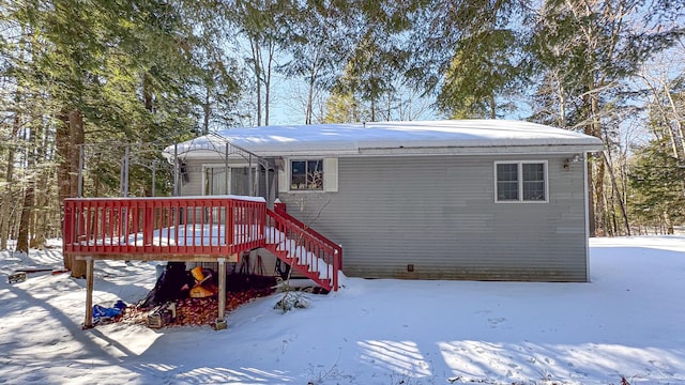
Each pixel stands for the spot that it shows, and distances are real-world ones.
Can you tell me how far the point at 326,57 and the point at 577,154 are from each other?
18.3 ft

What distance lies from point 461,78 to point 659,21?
8.09 ft

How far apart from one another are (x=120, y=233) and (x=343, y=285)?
401cm

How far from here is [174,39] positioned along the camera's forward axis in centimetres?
428

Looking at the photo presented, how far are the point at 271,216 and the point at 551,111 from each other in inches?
630

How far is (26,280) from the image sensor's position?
9.01 m

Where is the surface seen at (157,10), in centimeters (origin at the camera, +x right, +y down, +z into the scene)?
(-229, -227, 418)

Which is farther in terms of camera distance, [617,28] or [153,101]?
[153,101]

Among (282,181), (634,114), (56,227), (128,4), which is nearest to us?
(128,4)

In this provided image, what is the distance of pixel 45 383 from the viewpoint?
373cm

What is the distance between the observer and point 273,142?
7.58 meters

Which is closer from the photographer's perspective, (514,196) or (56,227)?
(514,196)

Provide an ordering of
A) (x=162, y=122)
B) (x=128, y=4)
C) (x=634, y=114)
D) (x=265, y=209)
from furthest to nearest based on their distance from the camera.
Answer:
(x=634, y=114) → (x=162, y=122) → (x=265, y=209) → (x=128, y=4)

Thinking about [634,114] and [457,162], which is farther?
[634,114]

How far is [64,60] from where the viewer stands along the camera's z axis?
591cm

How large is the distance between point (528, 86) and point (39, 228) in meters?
21.6

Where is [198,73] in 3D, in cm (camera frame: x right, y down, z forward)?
(-194, -161, 454)

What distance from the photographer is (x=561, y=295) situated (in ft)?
20.2

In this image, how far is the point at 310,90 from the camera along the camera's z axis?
17969 millimetres

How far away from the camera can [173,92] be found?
6.88 metres

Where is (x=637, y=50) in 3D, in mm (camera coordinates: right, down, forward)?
(3807, -1831, 4344)

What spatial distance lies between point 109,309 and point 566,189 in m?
9.37

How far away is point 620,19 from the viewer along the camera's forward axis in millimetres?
4520
